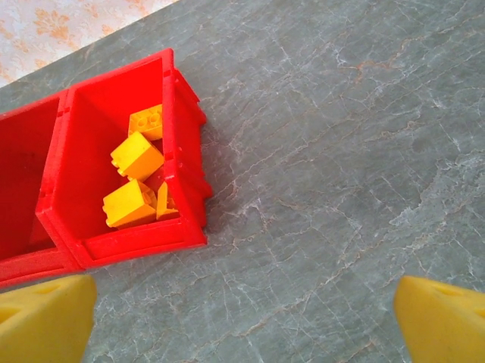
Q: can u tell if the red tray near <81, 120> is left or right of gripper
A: Going by the photo, left.
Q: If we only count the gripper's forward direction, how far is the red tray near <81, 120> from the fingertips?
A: 22.4 centimeters from the fingertips.
